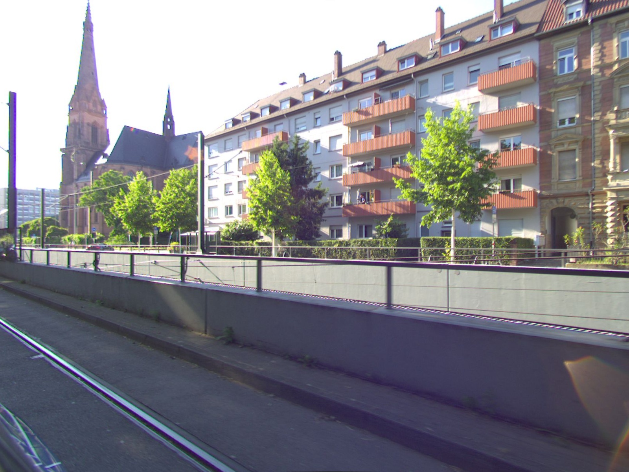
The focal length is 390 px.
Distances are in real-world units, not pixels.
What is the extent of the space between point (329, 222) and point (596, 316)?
31507 millimetres

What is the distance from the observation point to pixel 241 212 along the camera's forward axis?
166 ft

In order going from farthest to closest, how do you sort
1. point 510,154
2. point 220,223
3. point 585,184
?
point 220,223 → point 510,154 → point 585,184

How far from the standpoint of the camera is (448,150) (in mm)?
19423

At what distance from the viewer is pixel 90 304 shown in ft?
28.9

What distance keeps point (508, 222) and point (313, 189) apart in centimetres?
1992

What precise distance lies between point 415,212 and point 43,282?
27.0 m

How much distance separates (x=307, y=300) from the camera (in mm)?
15453

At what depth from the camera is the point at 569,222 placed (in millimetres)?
32157

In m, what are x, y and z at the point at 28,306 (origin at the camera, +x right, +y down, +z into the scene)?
(-6.66, 1.61, 9.50)

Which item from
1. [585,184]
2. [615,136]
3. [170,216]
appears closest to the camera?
[615,136]

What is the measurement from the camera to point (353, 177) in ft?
119

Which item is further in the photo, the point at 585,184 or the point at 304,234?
the point at 304,234

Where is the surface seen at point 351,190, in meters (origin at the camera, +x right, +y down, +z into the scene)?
(3.63, -4.29, 37.78)

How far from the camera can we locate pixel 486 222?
28871mm

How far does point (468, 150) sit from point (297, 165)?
58.0 feet

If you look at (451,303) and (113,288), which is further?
(451,303)

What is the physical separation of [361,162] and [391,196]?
4830 mm

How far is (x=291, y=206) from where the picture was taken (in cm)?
3536

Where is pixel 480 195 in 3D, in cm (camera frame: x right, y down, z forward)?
(815, -192, 1883)

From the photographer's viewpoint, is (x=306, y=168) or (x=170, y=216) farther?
(x=170, y=216)

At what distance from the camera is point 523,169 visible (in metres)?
27.2

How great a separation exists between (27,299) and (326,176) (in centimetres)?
3173
